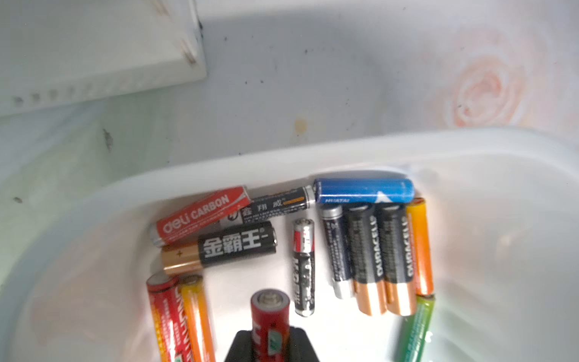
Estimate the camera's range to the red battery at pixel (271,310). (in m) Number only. 0.077
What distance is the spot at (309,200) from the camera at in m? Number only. 0.114
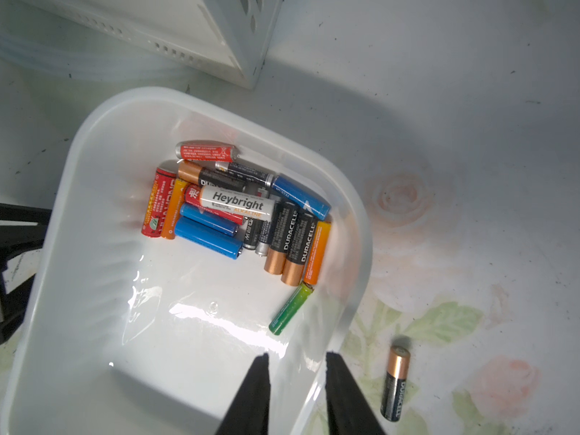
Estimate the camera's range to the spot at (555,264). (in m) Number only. 0.170
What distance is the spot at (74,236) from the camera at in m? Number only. 0.140
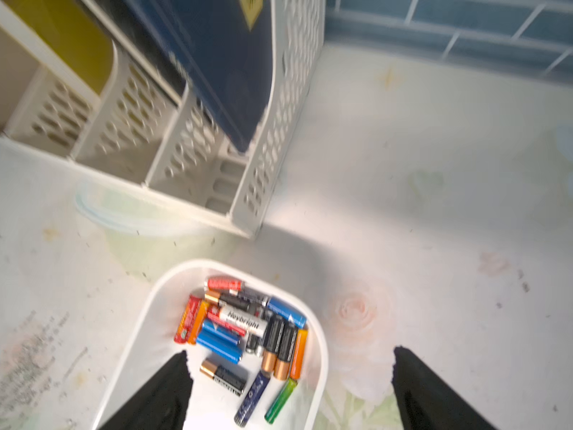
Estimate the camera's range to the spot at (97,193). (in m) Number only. 0.327
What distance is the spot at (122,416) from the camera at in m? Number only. 0.061
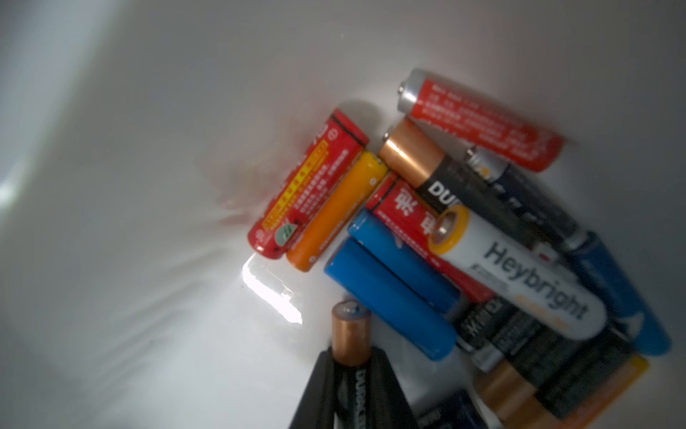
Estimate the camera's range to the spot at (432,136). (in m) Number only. 0.078
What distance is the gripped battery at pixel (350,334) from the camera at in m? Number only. 0.084
